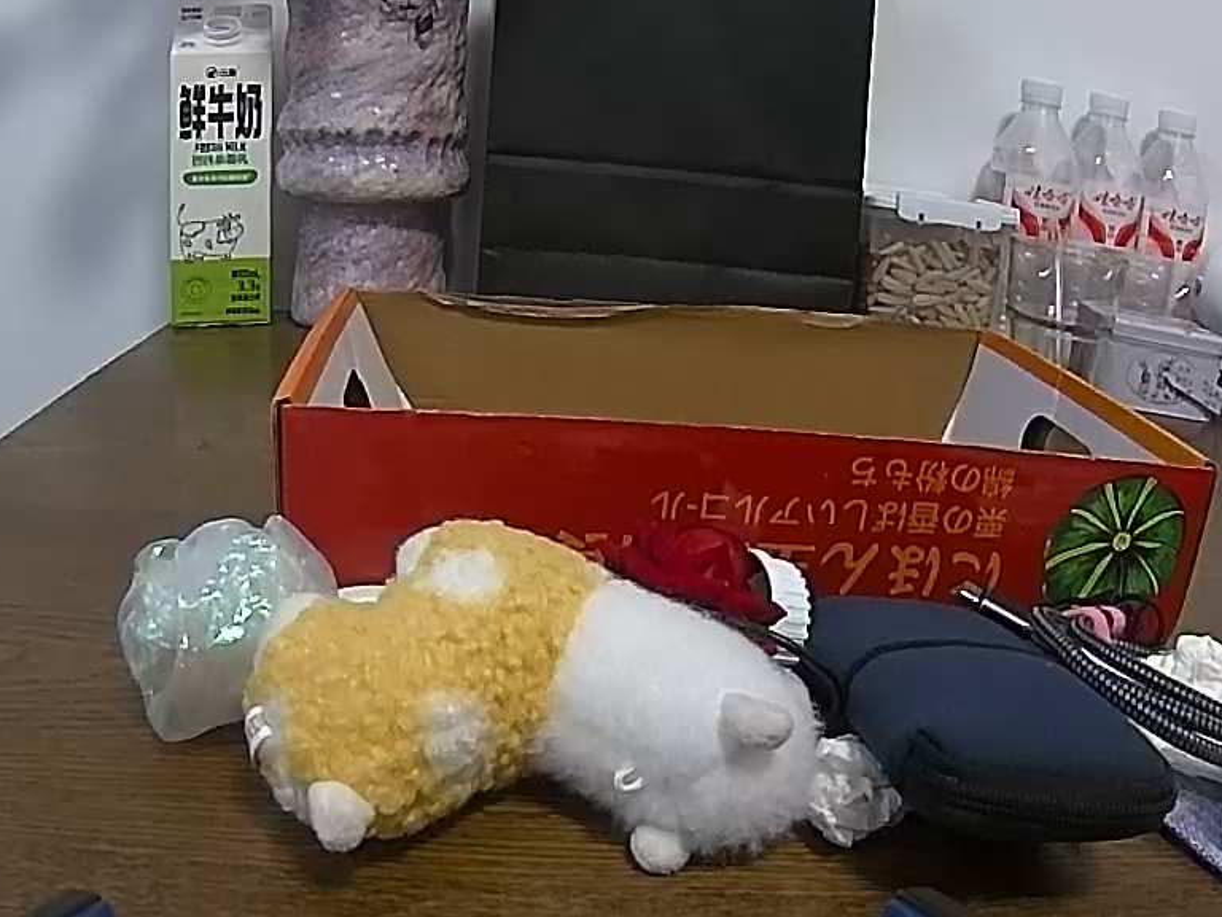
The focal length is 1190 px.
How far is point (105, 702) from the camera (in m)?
0.340
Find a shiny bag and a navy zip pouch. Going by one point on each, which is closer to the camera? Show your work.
Shiny bag: pixel (207, 624), depth ~ 29.6 cm
Navy zip pouch: pixel (987, 720), depth ~ 25.8 cm
Depths: 25.8 < 29.6
Answer: navy zip pouch
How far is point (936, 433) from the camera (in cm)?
60.3
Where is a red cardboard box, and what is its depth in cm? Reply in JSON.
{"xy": [669, 481], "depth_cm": 36.9}
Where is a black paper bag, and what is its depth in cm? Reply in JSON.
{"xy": [677, 83], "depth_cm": 73.3}
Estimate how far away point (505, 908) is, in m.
0.265
